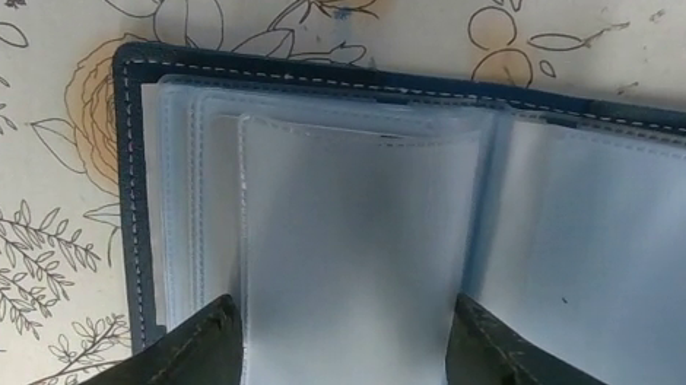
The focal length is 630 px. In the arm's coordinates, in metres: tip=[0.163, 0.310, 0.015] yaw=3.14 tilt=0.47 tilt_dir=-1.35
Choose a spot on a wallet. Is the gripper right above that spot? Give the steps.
Wallet: at (346, 194)
Spot straight below the gripper: (342, 309)
Error right in the image ≈ 0.002 m
Error up in the image ≈ 0.030 m
Image right, in the arm's axes = (cos(yaw), sin(yaw)) = (cos(3.14), sin(3.14)) = (-1.000, 0.002)
Image up, in the arm's axes = (-sin(yaw), cos(yaw)) = (-0.002, -1.000)
Move = error right * image right + error up * image up = 0.002 * (-1.000, 0.002) + 0.030 * (-0.002, -1.000) = (-0.002, -0.030) m
Goal = tip + move = (0.163, 0.310) + (-0.002, -0.030) = (0.161, 0.280) m
Length of the move = sqrt((-0.002)^2 + (-0.030)^2) = 0.030 m
Lined up (within 0.02 m)? 0.030 >= 0.02, so no
